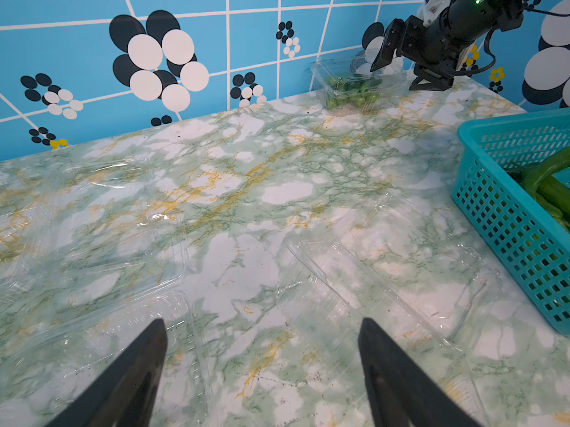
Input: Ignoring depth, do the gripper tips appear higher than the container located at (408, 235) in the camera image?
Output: no
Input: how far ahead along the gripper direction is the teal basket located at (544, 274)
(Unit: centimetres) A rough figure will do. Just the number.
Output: 14
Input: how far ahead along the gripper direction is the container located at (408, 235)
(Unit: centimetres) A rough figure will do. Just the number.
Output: 22
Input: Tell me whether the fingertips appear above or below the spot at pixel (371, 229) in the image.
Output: below
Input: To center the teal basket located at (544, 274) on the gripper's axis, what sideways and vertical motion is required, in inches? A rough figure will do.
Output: right by 12, then down by 4
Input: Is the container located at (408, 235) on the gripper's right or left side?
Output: right
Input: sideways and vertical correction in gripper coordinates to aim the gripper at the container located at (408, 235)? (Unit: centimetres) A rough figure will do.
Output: right by 21, then down by 12
